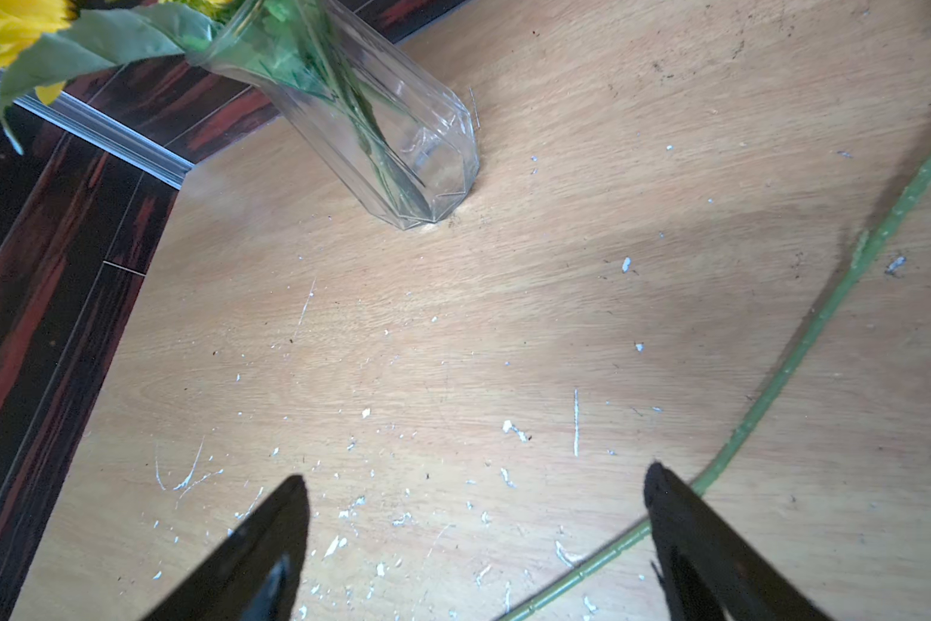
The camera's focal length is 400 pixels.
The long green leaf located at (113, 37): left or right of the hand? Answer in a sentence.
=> With respect to the fingers, the long green leaf located at (113, 37) is located on the left.
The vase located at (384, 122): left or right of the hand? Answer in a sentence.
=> With respect to the fingers, the vase is located on the left.
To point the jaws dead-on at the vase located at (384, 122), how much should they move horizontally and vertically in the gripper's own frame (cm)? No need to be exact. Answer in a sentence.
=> The gripper should go 6 cm to the left and 5 cm up.
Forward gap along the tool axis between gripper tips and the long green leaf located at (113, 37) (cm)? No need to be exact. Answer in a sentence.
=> The along-axis distance from the fingertips to the long green leaf located at (113, 37) works out to 15 cm.
